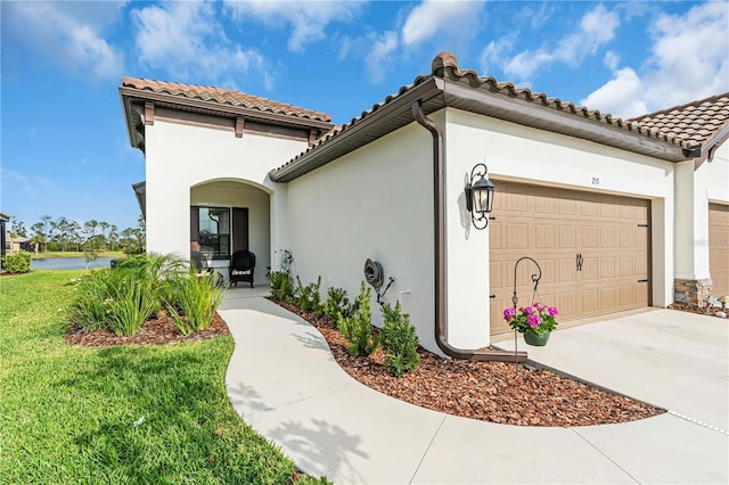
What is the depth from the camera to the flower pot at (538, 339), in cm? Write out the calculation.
Opposite edges: (523, 335), (550, 336)
Physical span across the line of sight ≈ 32.5 cm
Apparent span = √((550 − 523)² + (336 − 335)²) = 27 px
Focal length ≈ 330 px
Depth = focal length × physical span ÷ apparent span = 330 × 32.5 ÷ 27 = 397.2 cm
